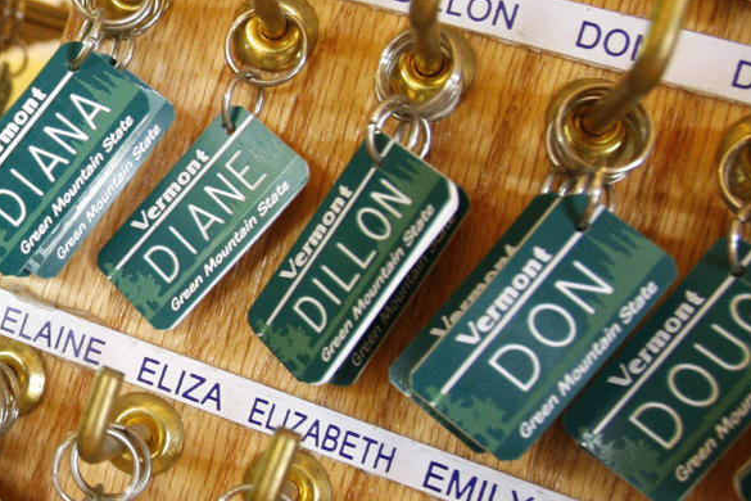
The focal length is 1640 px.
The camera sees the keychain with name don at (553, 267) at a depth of 301 mm.
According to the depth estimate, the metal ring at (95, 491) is 337 mm from the camera.
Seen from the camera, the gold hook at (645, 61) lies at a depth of 284 mm.
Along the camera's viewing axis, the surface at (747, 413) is 300 mm out.
